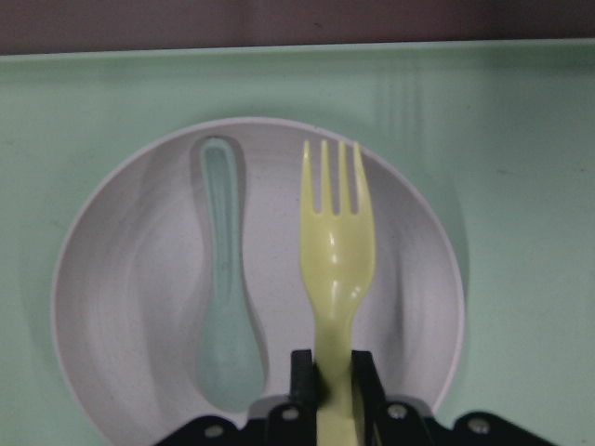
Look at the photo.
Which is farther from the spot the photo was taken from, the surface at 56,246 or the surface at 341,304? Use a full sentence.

Given the surface at 56,246 and the surface at 341,304, the farther one from the lens is the surface at 56,246.

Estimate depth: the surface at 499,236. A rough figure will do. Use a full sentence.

In camera coordinates, the surface at 499,236 has a depth of 228 mm.

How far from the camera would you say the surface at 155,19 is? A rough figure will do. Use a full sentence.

The estimated depth of the surface at 155,19 from the camera is 211 mm.

